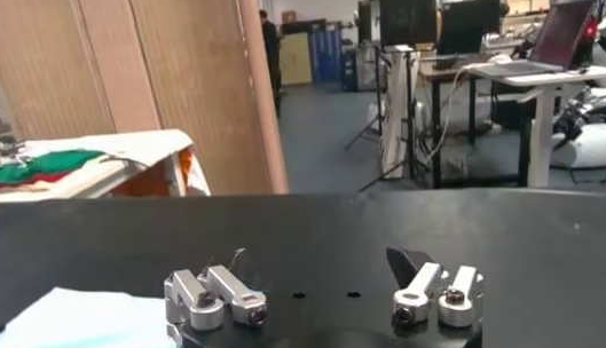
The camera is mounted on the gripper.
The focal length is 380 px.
1. Which sits further from the lens, the spot at (456, 153) or the point at (57, 334)?
the spot at (456, 153)
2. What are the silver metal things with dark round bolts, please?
They appear to be the fingers of a robot gripper.
3. How far is the spot at (503, 309) from where the picture was taken?
34.4 centimetres
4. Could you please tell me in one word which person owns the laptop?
Unknown
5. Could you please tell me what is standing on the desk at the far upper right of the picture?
It is an open laptop.
